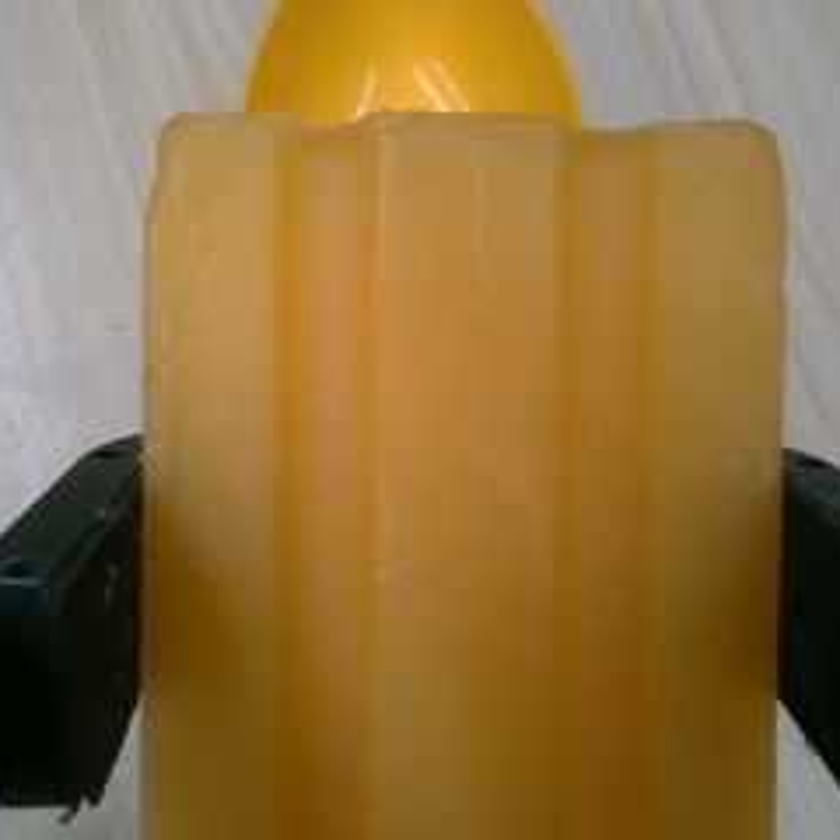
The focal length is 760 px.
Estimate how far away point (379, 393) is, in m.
0.076
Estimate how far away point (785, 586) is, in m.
0.081
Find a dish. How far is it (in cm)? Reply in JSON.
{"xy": [411, 61], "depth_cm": 17.1}
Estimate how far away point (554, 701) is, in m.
0.078
